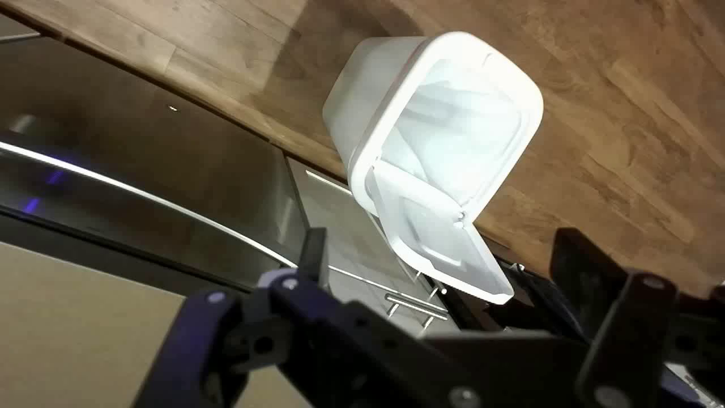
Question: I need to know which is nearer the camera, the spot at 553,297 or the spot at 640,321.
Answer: the spot at 640,321

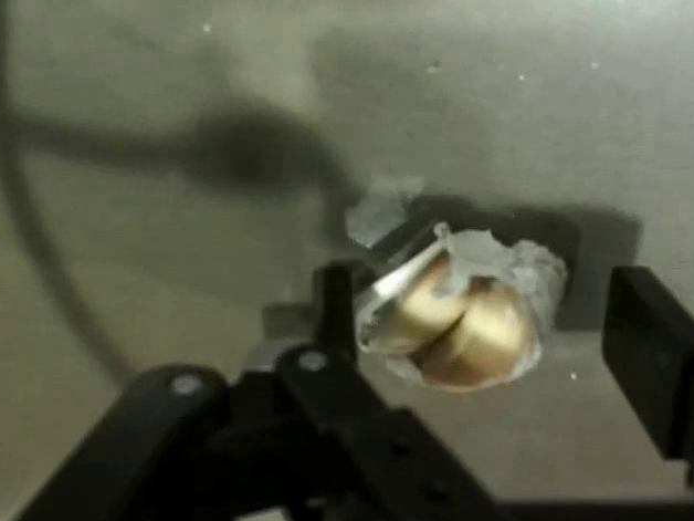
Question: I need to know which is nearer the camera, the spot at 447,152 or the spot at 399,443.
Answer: the spot at 399,443

